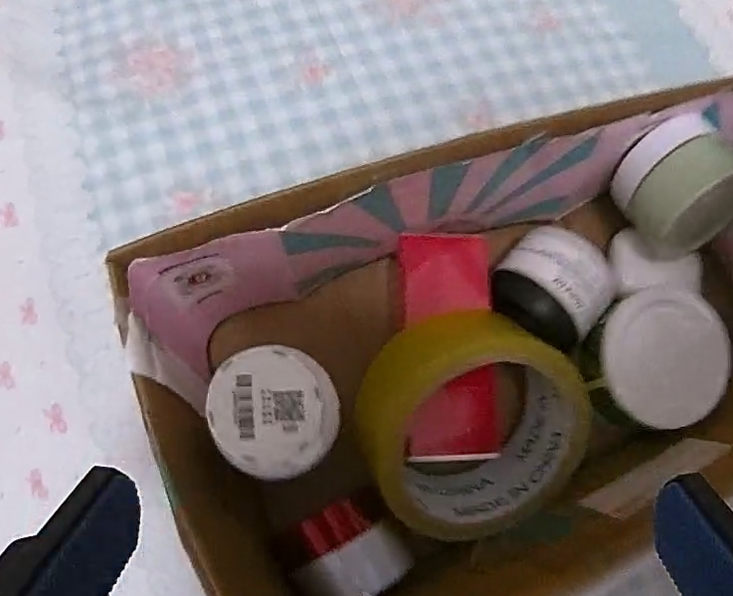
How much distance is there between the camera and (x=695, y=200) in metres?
0.25

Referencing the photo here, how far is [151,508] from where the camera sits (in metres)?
0.25

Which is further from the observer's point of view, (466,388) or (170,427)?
(466,388)

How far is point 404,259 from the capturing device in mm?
267

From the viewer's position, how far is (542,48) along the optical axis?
34.0 cm

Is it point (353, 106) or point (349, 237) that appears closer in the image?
point (349, 237)

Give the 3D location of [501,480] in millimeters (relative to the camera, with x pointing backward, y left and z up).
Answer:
(-254, -58, -79)

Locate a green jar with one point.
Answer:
(683, 186)

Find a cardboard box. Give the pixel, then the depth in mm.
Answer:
(535, 580), 190 mm

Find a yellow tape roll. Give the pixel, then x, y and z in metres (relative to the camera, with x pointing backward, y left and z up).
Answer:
(474, 425), at (-0.246, -0.044, -0.052)

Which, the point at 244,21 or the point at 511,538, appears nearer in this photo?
the point at 511,538

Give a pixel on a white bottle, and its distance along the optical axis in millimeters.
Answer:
(273, 412), 196 millimeters

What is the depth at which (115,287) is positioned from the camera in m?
0.20

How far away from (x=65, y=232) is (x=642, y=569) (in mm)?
334

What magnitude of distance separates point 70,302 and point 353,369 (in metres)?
0.14

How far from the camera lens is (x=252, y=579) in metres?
0.20

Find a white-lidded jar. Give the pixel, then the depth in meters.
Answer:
(665, 362), 0.247 meters

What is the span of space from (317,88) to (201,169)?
0.08m

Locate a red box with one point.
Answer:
[450,281]

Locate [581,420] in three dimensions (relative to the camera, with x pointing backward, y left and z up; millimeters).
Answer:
(-235, -87, -49)

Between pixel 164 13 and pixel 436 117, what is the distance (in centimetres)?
17.5

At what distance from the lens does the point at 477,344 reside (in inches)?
8.81

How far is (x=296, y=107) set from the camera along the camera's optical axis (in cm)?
31.5
